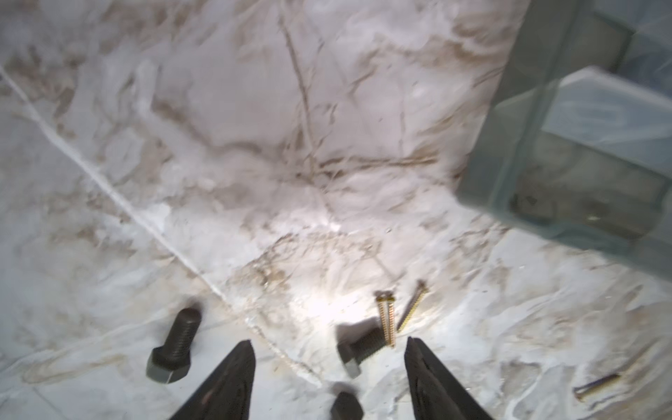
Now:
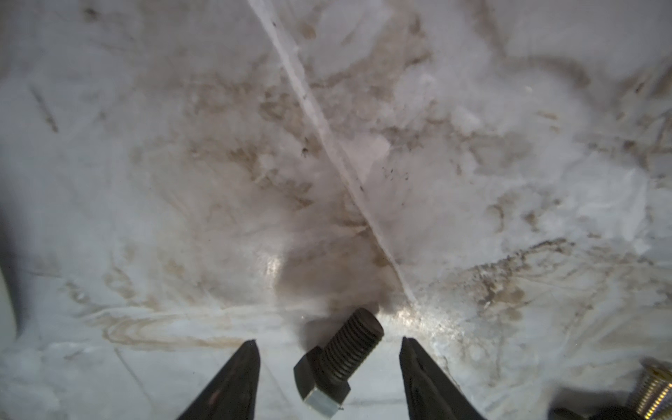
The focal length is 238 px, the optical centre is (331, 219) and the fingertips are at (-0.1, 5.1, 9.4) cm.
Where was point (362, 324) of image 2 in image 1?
[179, 318]
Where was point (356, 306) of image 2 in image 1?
[185, 308]
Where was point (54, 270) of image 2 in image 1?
out of view
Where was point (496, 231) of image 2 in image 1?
[250, 239]
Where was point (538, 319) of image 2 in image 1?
[300, 285]
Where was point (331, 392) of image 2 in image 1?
[175, 368]
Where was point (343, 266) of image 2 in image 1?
[170, 284]
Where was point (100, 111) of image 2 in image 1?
out of view
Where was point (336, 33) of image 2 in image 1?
[117, 155]
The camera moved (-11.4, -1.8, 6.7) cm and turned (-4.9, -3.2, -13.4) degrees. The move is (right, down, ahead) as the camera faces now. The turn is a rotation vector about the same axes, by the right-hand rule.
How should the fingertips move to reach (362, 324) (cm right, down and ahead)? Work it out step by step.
Same point in image 1: (179, 318)
Lens distortion: small
Corrected for the turn = (179, 318) rotated by (4.9, 3.2, 13.4) degrees = (185, 258)
Parallax in x = 185 − 362 = -177 px
Pixels from centre = 185 − 331 = -146 px
Depth = (focal length × move right − pixels from centre × move ahead) ÷ parallax = (238 × (-11.4) − (-146) × 6.7) ÷ (-177) = (-2713.2 − (-978.2)) ÷ (-177) = -1735 ÷ (-177) = 9.8 cm
Right of the camera ≈ 1.3 cm
Down from the camera ≈ 4.0 cm
Offset = (right, down, depth) − fingertips = (1.3, 4.0, 9.8) − (-0.1, 5.1, 9.4) = (1.4, -1.1, 0.4) cm
Would the fingertips close on that exact spot? maybe
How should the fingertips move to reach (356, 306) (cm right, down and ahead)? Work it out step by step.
Same point in image 1: (185, 308)
Lens distortion: small
Corrected for the turn = (185, 308) rotated by (4.9, 3.2, 13.4) degrees = (192, 251)
Parallax in x = 192 − 356 = -164 px
Pixels from centre = 192 − 331 = -139 px
Depth = (focal length × move right − pixels from centre × move ahead) ÷ parallax = (238 × (-11.4) − (-139) × 6.7) ÷ (-164) = (-2713.2 − (-931.3)) ÷ (-164) = -1781.9 ÷ (-164) = 10.9 cm
Right of the camera ≈ 1.1 cm
Down from the camera ≈ 3.7 cm
Offset = (right, down, depth) − fingertips = (1.1, 3.7, 10.9) − (-0.1, 5.1, 9.4) = (1.2, -1.4, 1.5) cm
Would the fingertips close on that exact spot? no
